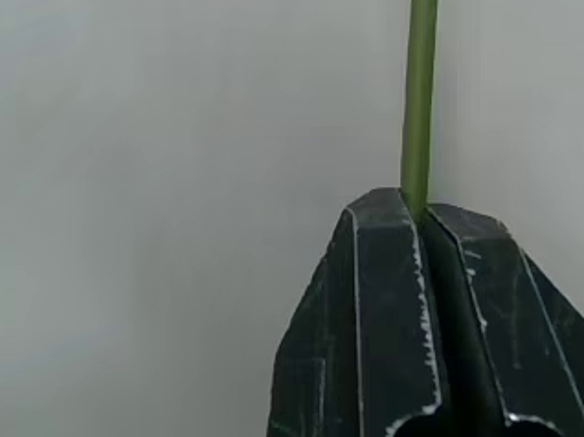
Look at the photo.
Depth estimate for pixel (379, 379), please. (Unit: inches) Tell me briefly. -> I'd say 2.4 inches.
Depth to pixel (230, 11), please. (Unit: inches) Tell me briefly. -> Depth: 4.6 inches.
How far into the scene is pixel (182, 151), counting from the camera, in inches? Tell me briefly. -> Around 4.5 inches.
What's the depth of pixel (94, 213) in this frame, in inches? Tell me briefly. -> Pixel (94, 213) sits about 4.4 inches away.
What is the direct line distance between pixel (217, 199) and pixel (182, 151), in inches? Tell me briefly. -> approx 0.4 inches
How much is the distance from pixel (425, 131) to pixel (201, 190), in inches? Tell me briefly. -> The distance is about 1.4 inches.
